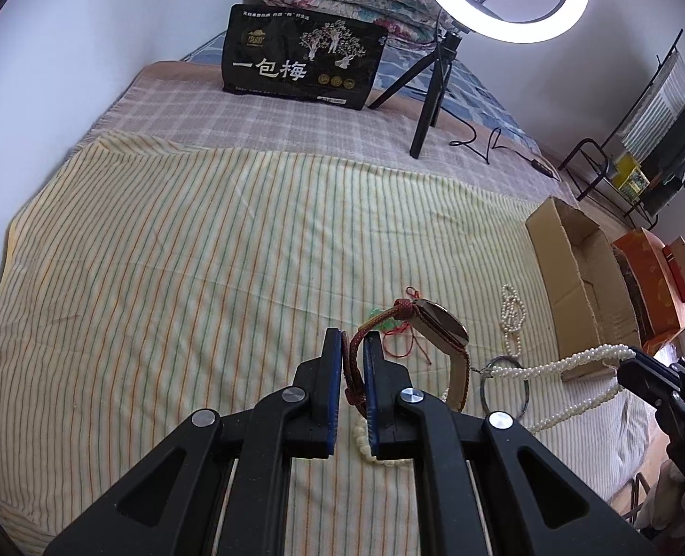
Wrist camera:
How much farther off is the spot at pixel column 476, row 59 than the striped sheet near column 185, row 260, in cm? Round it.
96
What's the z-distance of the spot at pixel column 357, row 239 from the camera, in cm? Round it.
27
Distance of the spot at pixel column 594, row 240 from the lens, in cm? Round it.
36
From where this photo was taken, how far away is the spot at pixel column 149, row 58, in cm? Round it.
32
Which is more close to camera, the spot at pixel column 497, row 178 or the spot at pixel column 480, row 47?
spot at pixel column 497, row 178
